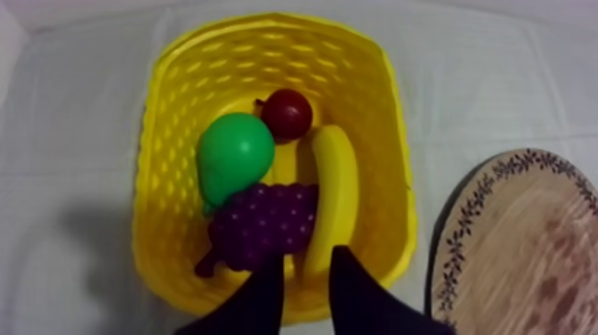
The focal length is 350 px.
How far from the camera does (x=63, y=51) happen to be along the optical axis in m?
0.40

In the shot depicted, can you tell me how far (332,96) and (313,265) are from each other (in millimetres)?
170

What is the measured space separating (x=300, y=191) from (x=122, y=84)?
0.28 meters

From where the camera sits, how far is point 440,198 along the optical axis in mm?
358

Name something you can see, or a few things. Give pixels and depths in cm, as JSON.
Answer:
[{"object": "grapes", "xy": [267, 223], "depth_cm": 26.3}, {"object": "banana", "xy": [333, 200], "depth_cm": 27.7}, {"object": "pear", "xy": [233, 159], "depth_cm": 29.1}]

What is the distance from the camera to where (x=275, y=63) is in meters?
0.33

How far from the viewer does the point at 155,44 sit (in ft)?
1.32

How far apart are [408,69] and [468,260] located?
237 millimetres

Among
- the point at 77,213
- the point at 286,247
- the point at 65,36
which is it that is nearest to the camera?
the point at 286,247

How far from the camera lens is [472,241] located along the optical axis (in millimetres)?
334

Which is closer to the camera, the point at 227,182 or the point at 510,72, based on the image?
the point at 227,182

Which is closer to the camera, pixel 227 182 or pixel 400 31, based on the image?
pixel 227 182

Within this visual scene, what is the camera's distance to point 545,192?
1.142 feet

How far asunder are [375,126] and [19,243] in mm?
434

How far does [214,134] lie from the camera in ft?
0.98

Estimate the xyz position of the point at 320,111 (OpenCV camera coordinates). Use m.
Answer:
(0.023, -0.062, 0.359)

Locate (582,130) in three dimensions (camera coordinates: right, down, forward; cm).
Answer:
(45.2, -6.4, 40.7)

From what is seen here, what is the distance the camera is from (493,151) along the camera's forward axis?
0.38 meters
